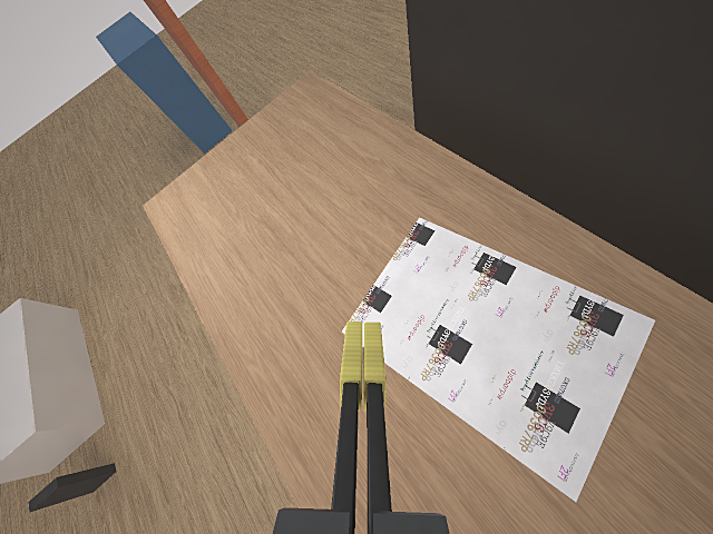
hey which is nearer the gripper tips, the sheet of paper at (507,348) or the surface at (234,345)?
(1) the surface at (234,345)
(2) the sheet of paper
(2)
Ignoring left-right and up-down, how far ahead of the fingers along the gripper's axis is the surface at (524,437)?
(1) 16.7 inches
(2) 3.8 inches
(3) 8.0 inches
(2)
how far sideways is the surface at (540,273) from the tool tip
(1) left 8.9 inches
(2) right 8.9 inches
(2)
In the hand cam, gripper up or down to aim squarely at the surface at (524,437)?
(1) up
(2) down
(2)
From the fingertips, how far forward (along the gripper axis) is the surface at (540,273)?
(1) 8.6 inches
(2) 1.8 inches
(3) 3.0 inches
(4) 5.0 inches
(1)
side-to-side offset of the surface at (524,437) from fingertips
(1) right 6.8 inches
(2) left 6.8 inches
(1)
